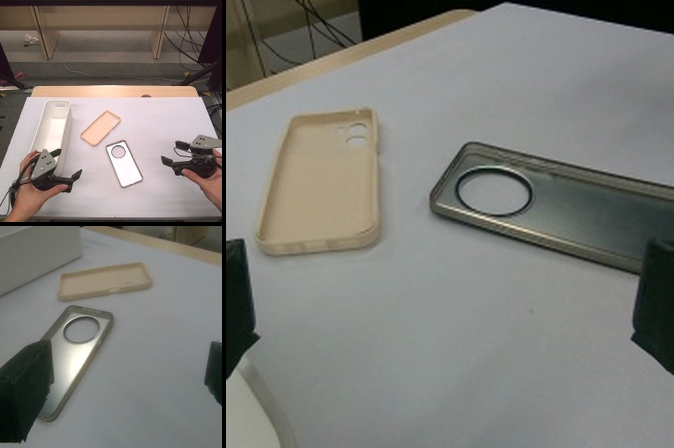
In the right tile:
[request] How far is the beige case at pixel (320,187) from where the picture was taken?
[reply] Roughly 296 mm.
[request] How far is the surface at (521,314) from where the picture was taken?
[reply] Roughly 218 mm.
[request] How far is the surface at (284,391) from where the picture was taken?
[reply] Roughly 180 mm.
[request] How far is the surface at (562,140) from where the picture was taken?
[reply] Roughly 350 mm.
